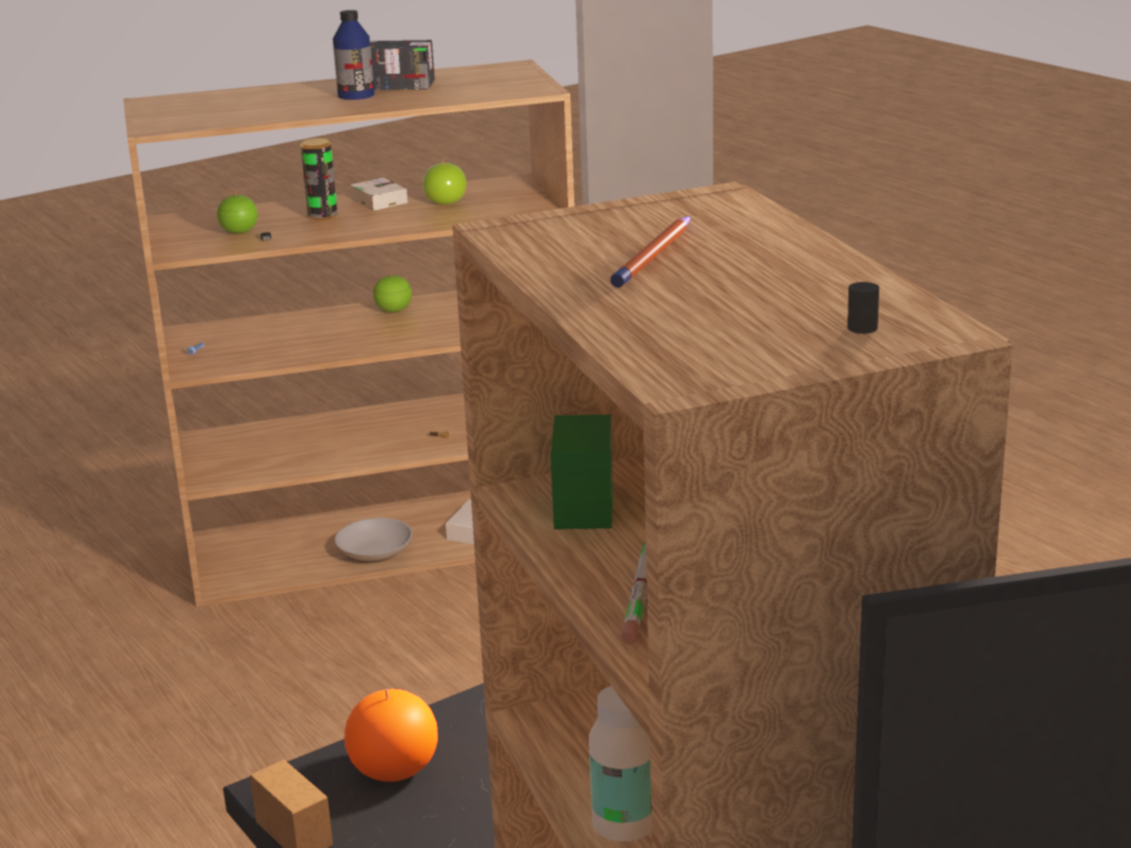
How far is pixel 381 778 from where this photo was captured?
1496mm

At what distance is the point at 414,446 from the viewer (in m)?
3.162

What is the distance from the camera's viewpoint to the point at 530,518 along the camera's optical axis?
1.139 meters

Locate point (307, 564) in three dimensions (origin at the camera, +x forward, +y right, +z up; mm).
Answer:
(3209, -480, -263)

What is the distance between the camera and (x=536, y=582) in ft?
3.564

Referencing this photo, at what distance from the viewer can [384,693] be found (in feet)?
4.958

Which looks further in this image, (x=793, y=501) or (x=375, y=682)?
(x=375, y=682)

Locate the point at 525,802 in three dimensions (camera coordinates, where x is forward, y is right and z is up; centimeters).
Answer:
(130.3, -3.0, -28.6)

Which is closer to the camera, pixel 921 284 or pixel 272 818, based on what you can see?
pixel 272 818

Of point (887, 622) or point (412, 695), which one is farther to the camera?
point (412, 695)

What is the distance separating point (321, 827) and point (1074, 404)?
2696 mm

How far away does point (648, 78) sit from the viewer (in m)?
4.519

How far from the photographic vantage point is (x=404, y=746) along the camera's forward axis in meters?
1.480

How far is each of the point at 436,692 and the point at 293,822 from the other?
142.5 cm

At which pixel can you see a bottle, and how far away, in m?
[619,772], 1.097 m

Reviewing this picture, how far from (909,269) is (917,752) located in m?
3.860

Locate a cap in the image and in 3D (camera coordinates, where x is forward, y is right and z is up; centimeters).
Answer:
(862, 307), at (91.6, 15.8, 6.2)

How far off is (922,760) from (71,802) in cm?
203.3

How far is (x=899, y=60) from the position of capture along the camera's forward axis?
22.048 feet
